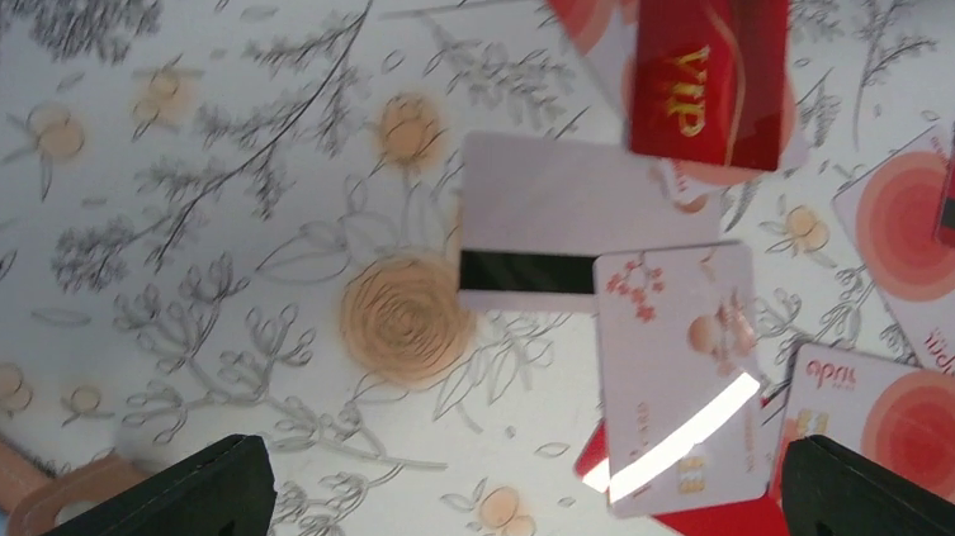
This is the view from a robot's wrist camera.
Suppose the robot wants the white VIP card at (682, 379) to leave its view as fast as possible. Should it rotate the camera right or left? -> left
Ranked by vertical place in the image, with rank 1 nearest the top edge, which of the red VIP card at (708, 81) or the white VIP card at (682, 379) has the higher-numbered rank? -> the white VIP card
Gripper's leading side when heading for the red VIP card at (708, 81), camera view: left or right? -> right
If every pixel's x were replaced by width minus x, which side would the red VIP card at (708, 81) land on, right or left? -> left
